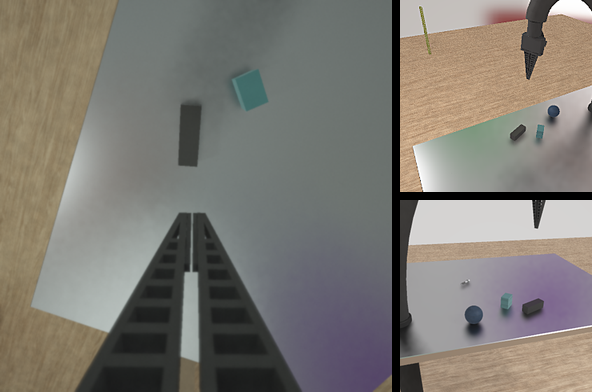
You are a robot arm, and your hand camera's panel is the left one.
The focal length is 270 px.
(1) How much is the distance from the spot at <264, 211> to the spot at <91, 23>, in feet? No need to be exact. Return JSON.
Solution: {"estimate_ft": 4}
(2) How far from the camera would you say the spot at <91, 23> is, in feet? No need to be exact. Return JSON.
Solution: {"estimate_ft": 4}
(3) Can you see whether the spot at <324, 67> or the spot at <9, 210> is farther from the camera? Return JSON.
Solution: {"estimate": "spot at <9, 210>"}
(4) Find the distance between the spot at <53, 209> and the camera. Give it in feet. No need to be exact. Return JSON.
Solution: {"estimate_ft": 5}
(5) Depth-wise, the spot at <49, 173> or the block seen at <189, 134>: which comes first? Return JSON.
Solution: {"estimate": "block seen at <189, 134>"}
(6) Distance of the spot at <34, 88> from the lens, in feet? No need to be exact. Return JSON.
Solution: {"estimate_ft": 4}
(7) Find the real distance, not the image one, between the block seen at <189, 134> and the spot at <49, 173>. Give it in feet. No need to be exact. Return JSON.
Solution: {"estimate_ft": 4}
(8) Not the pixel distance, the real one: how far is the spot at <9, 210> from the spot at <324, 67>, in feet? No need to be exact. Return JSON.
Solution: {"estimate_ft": 6}
